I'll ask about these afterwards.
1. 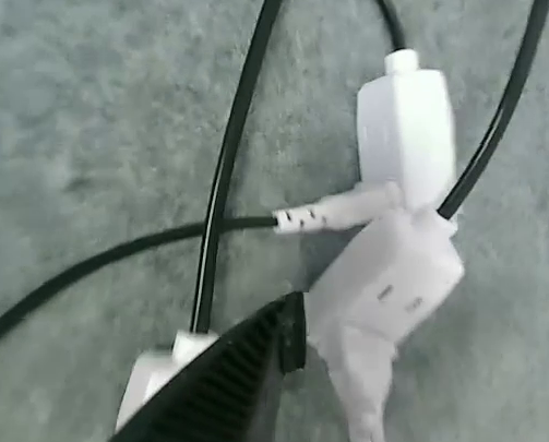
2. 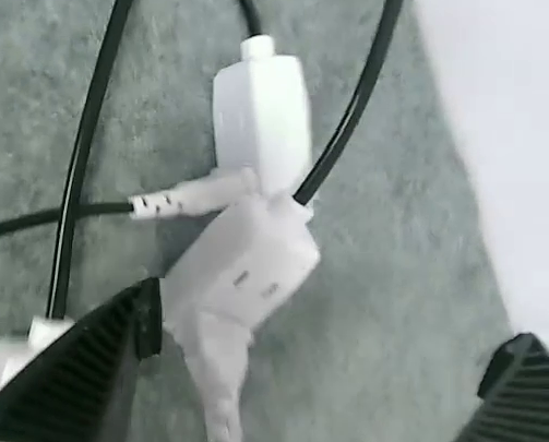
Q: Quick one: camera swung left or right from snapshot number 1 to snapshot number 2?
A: right
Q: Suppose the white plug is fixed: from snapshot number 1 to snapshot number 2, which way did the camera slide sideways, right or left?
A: right
